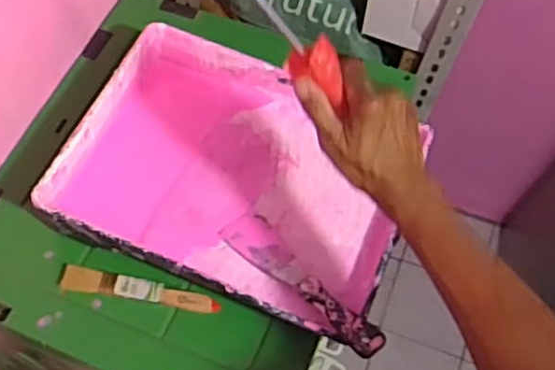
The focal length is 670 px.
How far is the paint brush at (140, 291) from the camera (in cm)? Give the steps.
Opposite edges: (60, 275), (221, 308)
Real span parallel to the image plane ≈ 17.3 cm
Span in the image = √((221 − 60)² + (308 − 275)²) = 164 px
Depth = focal length × real span ÷ span in the image = 670 × 17.3 ÷ 164 = 70.7 cm
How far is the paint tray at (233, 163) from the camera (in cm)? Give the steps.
Opposite edges: (89, 107), (392, 243)
Real span parallel to the image plane ≈ 36.3 cm
Span in the image = √((392 − 89)² + (243 − 107)²) = 332 px
Depth = focal length × real span ÷ span in the image = 670 × 36.3 ÷ 332 = 73.3 cm
